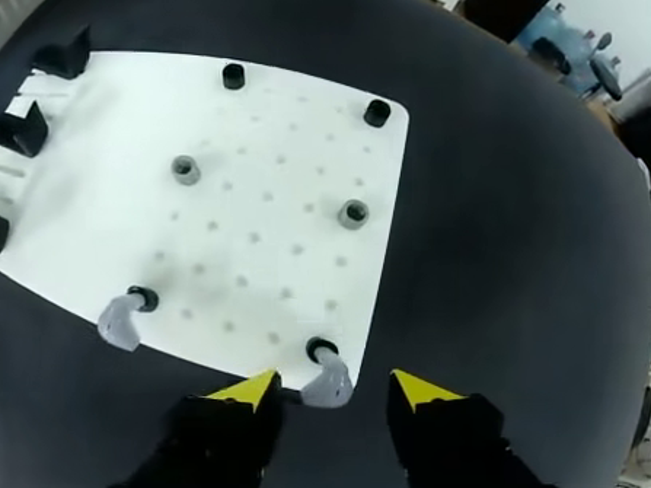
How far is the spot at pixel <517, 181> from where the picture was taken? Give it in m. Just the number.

0.177

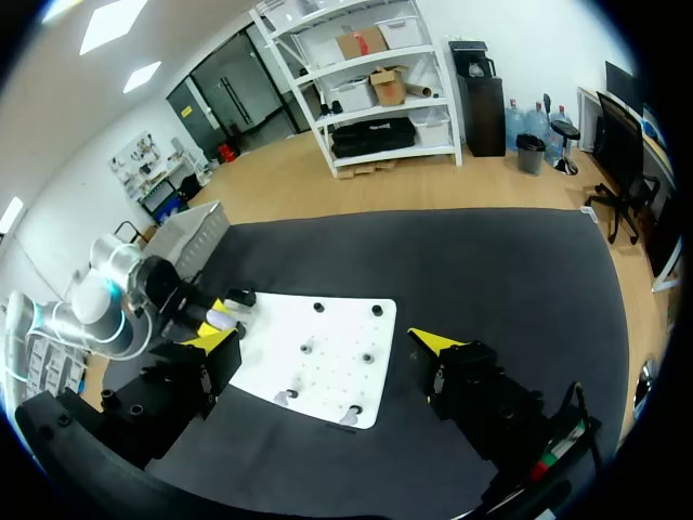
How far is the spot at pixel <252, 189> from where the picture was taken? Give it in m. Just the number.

2.631

